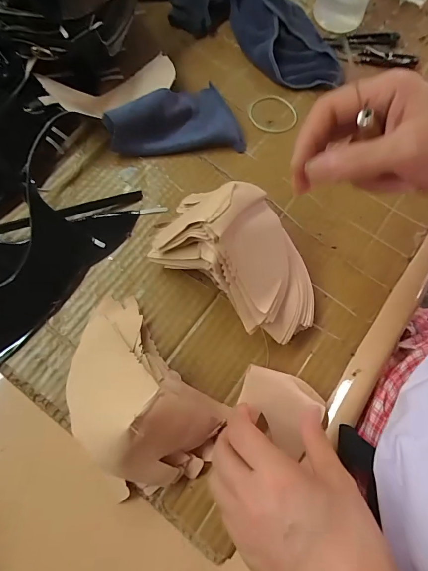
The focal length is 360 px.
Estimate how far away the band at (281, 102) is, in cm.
41.5
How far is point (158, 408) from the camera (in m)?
0.246
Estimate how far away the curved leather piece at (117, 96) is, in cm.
39.3
